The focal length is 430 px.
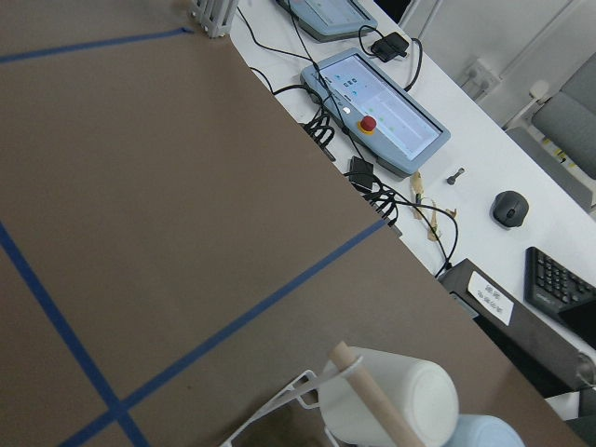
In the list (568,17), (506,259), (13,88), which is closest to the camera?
(13,88)

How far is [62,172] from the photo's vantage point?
44.6 centimetres

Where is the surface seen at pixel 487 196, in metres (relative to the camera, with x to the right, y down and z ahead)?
(0.404, -0.054, 0.923)

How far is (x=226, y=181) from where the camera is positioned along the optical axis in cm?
52.7

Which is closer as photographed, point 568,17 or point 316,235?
point 316,235

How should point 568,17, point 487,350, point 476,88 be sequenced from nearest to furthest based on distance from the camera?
point 487,350, point 568,17, point 476,88

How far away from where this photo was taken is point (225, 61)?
644 millimetres

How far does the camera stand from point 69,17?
0.56 m

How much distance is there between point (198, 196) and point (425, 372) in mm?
315

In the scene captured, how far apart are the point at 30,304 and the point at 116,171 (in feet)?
0.54

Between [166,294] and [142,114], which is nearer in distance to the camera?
[166,294]

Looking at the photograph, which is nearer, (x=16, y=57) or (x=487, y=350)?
(x=16, y=57)

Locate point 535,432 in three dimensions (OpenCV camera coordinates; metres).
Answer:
(0.285, 0.254, 0.516)

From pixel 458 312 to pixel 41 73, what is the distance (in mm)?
593

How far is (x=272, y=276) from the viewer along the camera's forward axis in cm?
48.3

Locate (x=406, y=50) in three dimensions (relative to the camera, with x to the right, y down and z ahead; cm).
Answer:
(28.0, -44.7, 112.4)

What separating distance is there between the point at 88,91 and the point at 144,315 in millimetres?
287

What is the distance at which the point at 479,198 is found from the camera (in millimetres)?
907

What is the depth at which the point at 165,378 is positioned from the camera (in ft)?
1.25

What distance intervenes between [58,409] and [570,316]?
619 millimetres

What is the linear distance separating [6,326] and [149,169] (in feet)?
0.70

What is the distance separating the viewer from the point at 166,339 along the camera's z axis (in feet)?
1.31

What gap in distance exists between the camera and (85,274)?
402 millimetres
